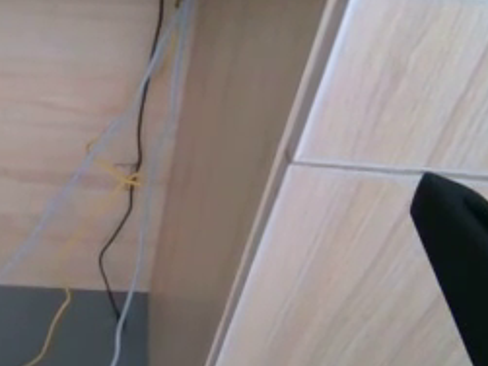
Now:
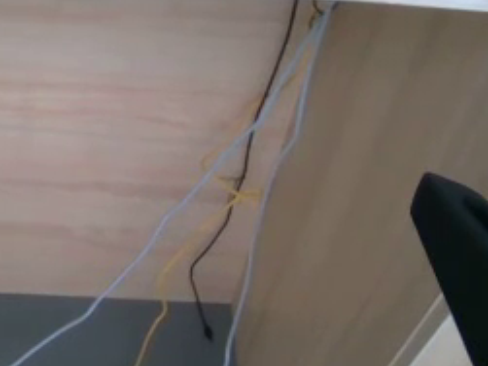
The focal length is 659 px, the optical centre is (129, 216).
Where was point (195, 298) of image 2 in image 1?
[105, 287]
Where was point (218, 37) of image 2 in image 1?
[94, 20]
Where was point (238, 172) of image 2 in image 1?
[133, 158]
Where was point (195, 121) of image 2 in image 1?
[84, 106]
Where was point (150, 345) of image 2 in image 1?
[61, 332]
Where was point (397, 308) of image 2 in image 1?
[219, 285]
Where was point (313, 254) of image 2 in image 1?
[184, 236]
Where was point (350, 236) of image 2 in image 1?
[201, 216]
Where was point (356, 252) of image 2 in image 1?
[202, 231]
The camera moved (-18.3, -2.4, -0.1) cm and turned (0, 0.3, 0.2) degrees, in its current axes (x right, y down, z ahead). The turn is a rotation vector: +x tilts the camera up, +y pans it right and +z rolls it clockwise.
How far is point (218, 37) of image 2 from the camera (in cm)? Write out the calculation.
Match in image 1: (94, 20)
Lens distortion: small
Corrected for the turn = (94, 20) rotated by (0, -0.3, -0.2) degrees = (90, 20)
Disparity in x = 90 - 218 = -128 px
Pixels from centre = 90 - 129 = -39 px
Depth = (focal length * move right - pixels from centre * move ahead) / disparity = (659 * (-18.3) - (-39) * (-0.1)) / (-128) = (-12059.7 - 3.9) / (-128) = -12063.6 / (-128) = 94.2 cm
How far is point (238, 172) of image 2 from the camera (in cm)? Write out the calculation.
Match in image 1: (133, 158)
Lens distortion: small
Corrected for the turn = (133, 158) rotated by (0, -0.3, -0.2) degrees = (129, 158)
Disparity in x = 129 - 238 = -109 px
Pixels from centre = 129 - 129 = 0 px
Depth = (focal length * move right - pixels from centre * move ahead) / disparity = (659 * (-18.3) - 0 * (-0.1)) / (-109) = (-12059.7 - 0) / (-109) = -12059.7 / (-109) = 110.6 cm
